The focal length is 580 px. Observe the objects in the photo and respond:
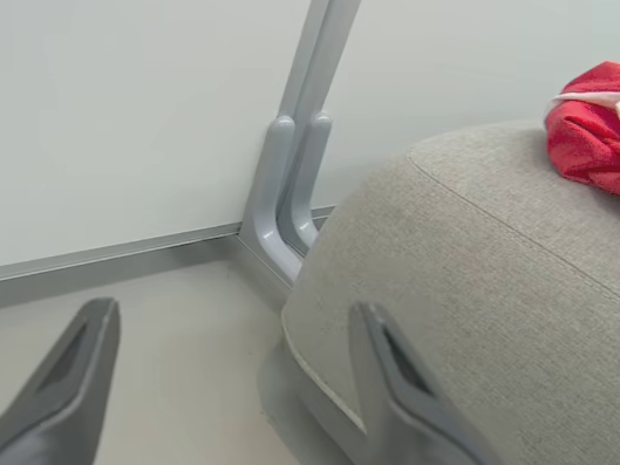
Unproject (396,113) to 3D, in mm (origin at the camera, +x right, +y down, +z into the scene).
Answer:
(128, -178, 907)

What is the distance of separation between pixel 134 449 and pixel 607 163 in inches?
18.60

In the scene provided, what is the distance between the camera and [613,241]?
42.2 cm

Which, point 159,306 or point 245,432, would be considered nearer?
point 245,432

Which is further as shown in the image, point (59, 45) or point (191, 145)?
point (191, 145)

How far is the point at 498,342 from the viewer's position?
1.363 feet

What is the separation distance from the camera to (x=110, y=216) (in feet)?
2.098

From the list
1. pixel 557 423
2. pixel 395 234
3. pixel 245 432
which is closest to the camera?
pixel 557 423

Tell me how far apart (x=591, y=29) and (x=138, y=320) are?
0.977 meters

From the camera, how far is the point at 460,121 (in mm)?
1042

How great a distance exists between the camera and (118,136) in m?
0.587

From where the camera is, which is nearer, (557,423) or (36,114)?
(557,423)

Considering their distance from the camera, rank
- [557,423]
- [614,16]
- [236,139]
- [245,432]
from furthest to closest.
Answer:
[614,16] → [236,139] → [245,432] → [557,423]

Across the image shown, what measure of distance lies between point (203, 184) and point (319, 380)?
302 mm

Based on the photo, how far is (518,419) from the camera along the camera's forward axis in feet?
1.334

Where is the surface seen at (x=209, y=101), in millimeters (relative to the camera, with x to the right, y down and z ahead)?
(-112, -147, 646)

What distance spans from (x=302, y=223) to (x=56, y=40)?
1.454 ft

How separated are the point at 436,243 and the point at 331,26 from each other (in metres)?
0.374

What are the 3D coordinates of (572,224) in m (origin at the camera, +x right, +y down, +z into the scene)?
(0.183, -0.005, 0.434)

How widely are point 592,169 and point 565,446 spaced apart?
207 millimetres

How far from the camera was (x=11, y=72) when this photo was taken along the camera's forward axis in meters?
0.473

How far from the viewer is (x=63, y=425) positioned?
0.239 ft

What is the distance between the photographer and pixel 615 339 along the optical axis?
0.383 m
